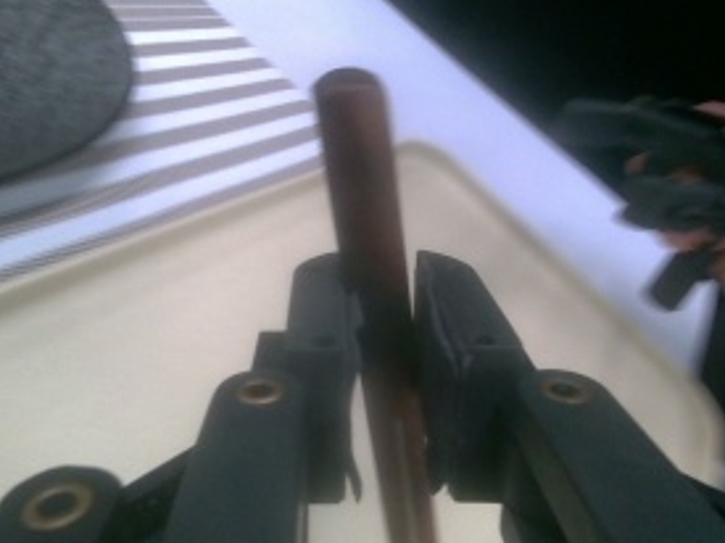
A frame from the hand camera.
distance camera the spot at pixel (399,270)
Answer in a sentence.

The depth is 8.7 cm.

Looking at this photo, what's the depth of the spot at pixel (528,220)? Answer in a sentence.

The depth is 43.8 cm.

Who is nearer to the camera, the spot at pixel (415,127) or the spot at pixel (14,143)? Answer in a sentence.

That would be the spot at pixel (14,143).

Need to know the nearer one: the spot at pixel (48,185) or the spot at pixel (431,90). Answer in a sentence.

The spot at pixel (48,185) is in front.

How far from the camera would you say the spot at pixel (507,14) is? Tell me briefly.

About 80.9 cm.

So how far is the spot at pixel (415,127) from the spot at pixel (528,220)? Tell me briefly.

Roughly 11.1 cm.

